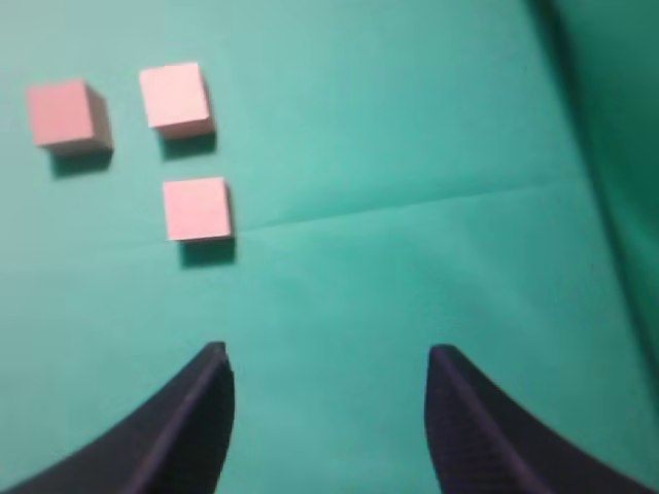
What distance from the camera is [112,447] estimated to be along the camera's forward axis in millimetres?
74

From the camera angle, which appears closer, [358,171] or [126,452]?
[126,452]

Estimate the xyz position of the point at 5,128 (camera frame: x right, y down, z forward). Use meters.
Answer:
(-0.182, -0.056, 0.284)

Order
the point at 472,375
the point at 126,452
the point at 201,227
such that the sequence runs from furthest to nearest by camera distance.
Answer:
1. the point at 201,227
2. the point at 472,375
3. the point at 126,452

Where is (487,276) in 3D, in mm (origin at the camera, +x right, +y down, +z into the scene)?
(89, 28, 291)

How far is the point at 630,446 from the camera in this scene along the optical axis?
0.289m

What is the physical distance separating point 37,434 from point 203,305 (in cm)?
10.9

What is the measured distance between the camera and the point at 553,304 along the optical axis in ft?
0.956

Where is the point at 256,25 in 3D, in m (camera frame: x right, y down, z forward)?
(-0.044, -0.119, 0.296)

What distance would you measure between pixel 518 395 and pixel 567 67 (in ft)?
0.642

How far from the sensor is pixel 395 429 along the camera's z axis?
0.922 feet

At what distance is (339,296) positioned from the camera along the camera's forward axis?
0.935 ft

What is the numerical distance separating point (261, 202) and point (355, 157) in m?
0.060

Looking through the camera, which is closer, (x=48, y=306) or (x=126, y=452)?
(x=126, y=452)

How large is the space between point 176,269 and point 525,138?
0.214m

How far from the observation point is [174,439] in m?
0.077

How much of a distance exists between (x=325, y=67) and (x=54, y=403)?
0.239m

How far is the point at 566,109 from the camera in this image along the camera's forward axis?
29.9 cm

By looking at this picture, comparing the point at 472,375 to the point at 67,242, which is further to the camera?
the point at 67,242

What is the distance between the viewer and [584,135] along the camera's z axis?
298mm

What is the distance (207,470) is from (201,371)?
0.061 ft

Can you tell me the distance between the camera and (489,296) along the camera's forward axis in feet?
0.951

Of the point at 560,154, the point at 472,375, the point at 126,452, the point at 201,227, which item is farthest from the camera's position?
the point at 560,154
